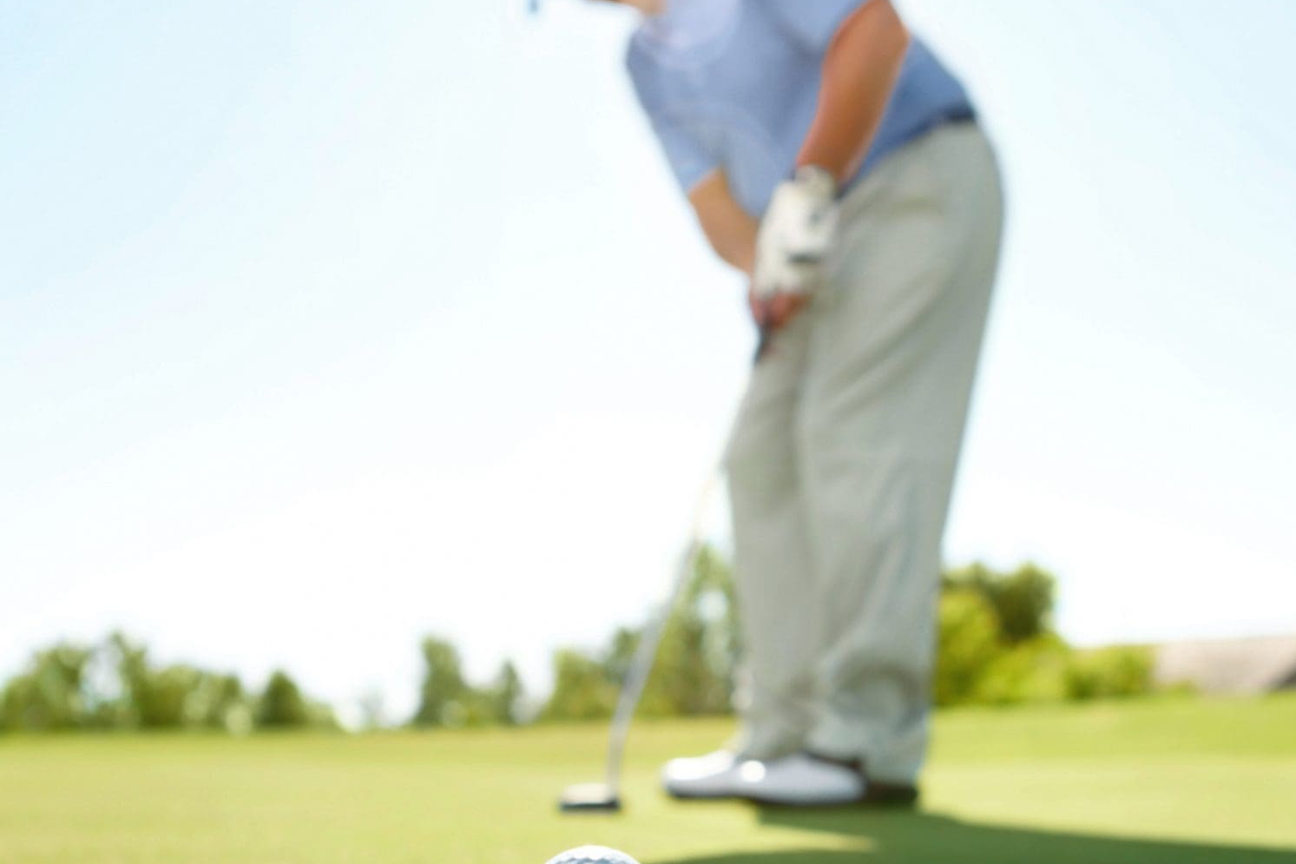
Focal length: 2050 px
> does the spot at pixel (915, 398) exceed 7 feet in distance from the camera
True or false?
true
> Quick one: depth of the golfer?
10.3 feet
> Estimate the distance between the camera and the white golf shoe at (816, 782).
10.1 feet
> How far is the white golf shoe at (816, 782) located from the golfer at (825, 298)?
2.4 feet
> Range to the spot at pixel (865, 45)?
9.4 feet
